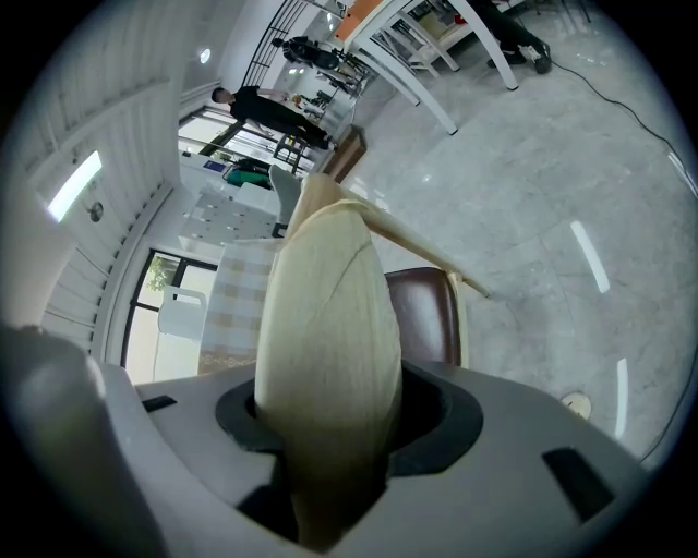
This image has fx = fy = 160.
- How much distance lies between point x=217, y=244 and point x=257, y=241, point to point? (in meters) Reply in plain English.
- Estimated: 2.224m.
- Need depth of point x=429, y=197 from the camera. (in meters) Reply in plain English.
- Depth: 0.816m.
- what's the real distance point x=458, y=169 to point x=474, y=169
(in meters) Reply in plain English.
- About 0.094m.
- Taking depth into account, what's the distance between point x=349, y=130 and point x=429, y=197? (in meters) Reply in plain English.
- 1.710m or so.
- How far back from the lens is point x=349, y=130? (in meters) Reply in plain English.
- Approximately 1.674m.
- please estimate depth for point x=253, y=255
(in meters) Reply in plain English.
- Its depth is about 0.412m.
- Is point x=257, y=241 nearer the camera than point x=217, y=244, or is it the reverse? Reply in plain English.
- Point x=257, y=241 is the nearer one.
